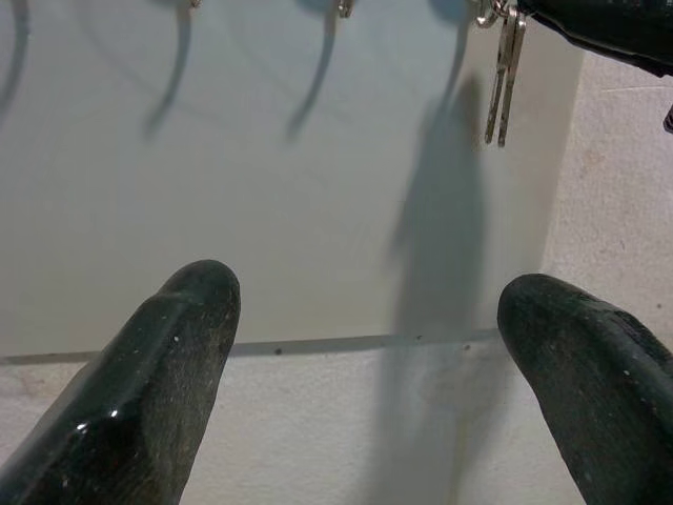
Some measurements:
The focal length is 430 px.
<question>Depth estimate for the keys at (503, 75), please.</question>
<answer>~7.6 inches</answer>
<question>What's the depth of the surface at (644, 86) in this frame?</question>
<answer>~8.2 inches</answer>
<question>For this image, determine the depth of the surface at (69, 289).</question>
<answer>~8.1 inches</answer>
